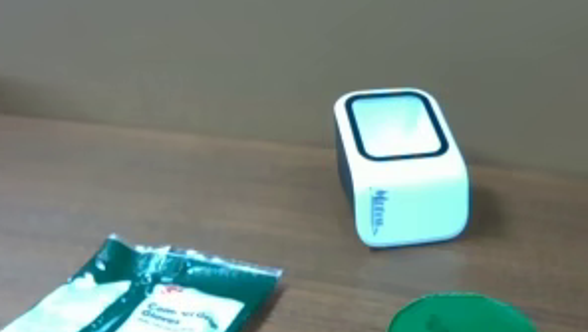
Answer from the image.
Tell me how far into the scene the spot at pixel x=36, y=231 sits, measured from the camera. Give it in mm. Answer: 545 millimetres.
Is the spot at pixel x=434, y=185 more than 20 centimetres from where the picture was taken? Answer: Yes.
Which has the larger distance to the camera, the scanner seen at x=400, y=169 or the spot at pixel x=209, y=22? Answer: The spot at pixel x=209, y=22.
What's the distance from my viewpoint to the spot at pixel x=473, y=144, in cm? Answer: 61.5 centimetres.
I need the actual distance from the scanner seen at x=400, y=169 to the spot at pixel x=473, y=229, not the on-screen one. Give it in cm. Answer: 8.5 centimetres.
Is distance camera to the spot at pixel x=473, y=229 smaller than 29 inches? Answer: Yes.
